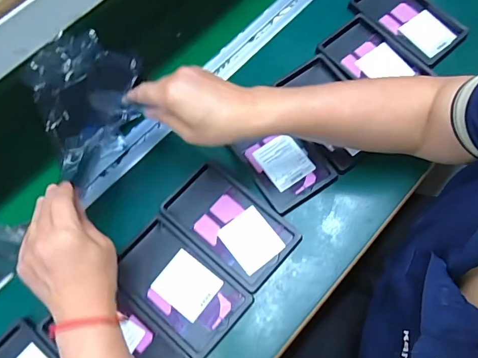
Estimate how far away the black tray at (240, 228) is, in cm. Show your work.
Opposite edges: (184, 184), (278, 266)
Actual size ≈ 15.6 cm
Apparent size = sqrt((278 - 184)^2 + (266 - 184)^2) = 125 px
Focal length ≈ 380 px
Distance = focal length * actual size / apparent size = 380 * 15.6 / 125 = 47.4 cm
